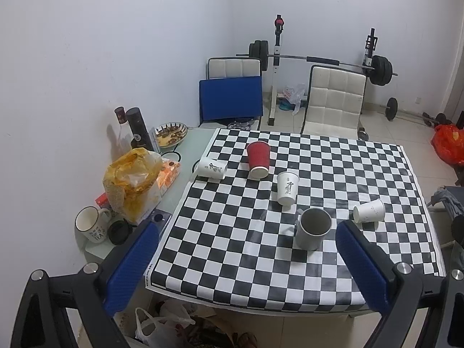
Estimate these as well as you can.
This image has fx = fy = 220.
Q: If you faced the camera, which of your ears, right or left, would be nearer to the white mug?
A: Right.
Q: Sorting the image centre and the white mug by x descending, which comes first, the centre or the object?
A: The centre.
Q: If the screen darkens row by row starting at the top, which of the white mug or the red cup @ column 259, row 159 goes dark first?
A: The red cup.
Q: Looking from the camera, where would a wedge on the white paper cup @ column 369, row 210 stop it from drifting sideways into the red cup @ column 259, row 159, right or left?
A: Left.
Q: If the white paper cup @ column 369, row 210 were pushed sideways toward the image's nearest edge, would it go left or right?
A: Right.
